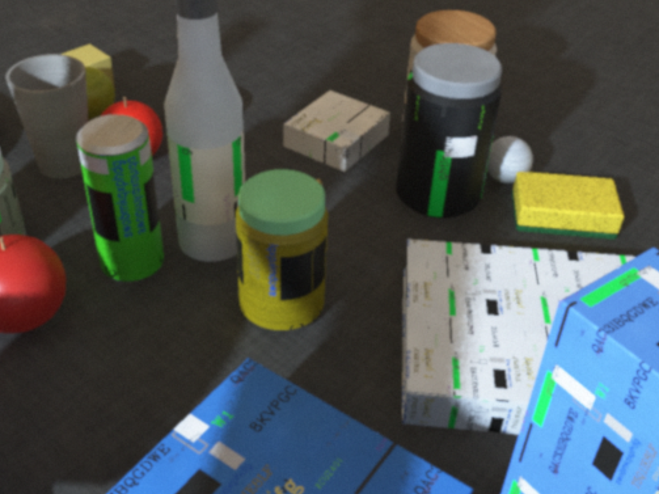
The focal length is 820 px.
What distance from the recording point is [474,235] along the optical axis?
73.5cm

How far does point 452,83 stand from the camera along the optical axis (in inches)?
26.00

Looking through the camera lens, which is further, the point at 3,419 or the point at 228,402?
the point at 3,419

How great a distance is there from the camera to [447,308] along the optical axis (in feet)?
2.019

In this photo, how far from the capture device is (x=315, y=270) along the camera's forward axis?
605 mm

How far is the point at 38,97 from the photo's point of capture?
707mm

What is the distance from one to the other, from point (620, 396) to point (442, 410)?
0.229 metres

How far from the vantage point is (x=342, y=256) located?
2.319 ft

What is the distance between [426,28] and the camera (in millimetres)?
787

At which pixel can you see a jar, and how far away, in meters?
[448, 129], 0.683 meters

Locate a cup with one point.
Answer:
[51, 109]

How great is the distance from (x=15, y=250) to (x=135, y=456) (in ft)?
0.580

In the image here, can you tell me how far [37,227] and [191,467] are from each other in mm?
341

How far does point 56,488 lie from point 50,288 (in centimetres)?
14.8

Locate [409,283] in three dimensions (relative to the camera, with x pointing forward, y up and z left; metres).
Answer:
(0.634, -0.028, -0.062)

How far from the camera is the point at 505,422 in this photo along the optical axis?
566 mm

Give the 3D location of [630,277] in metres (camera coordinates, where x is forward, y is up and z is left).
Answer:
(0.364, -0.013, -0.132)

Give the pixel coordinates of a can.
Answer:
(122, 195)
